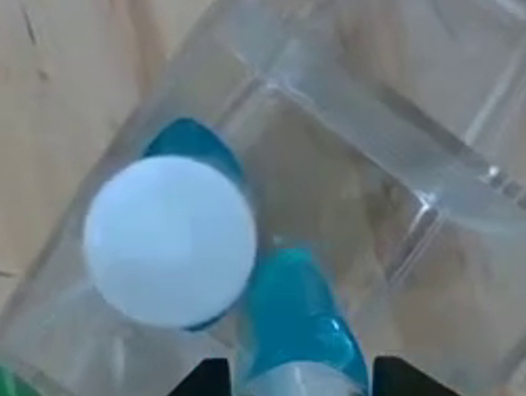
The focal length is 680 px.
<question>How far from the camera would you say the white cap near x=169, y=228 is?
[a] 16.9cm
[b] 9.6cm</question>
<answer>b</answer>
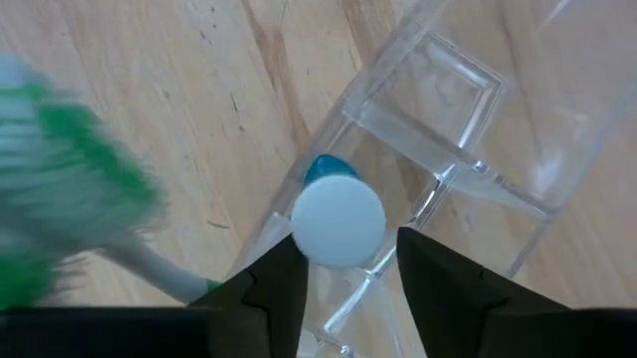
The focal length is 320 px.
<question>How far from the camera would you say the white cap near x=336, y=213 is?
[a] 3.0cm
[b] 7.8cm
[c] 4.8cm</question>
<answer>b</answer>
